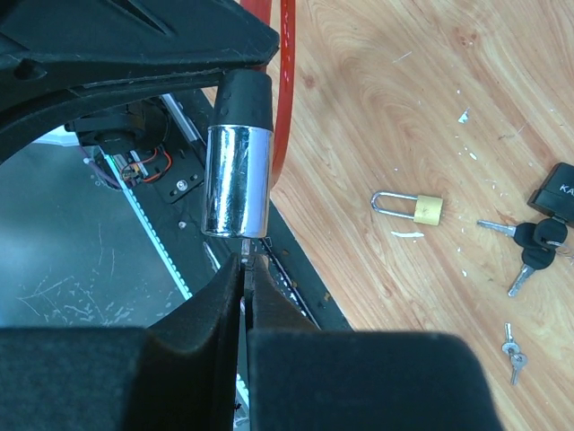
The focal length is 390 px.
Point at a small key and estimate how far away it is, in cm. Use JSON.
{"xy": [517, 358], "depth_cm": 39.8}
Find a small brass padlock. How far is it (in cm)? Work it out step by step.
Pixel: (428, 211)
Endpoints: (371, 200), (440, 212)
Apparent size = √((440 − 371)² + (212 − 200)²) = 70 px
Actual size ≈ 7.3 cm
Distance from the camera = focal length × actual size / apparent size = 390 × 7.3 / 70 = 40.7 cm
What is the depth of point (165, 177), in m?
0.505
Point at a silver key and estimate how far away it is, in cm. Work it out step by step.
Pixel: (527, 269)
Endpoints: (513, 296), (529, 266)
Apparent size = √((529 − 513)² + (296 − 266)²) = 34 px
Actual size ≈ 3.5 cm
Distance from the camera = focal length × actual size / apparent size = 390 × 3.5 / 34 = 40.1 cm
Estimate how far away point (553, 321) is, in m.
0.391
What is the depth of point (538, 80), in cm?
38.8
